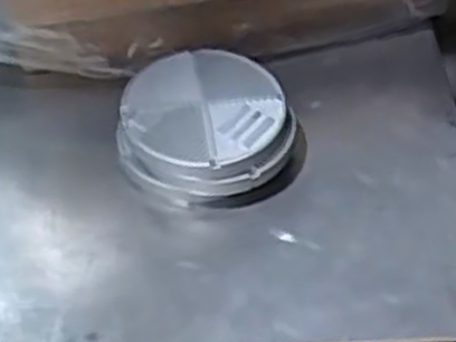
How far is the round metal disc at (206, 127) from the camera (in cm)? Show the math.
Edges: (117, 127), (297, 127)
Physical size ≈ 15.8 cm
Apparent size = 297 - 117 = 180 px
Focal length ≈ 880 px
Depth = focal length × physical size / apparent size = 880 × 15.8 / 180 = 77.2 cm
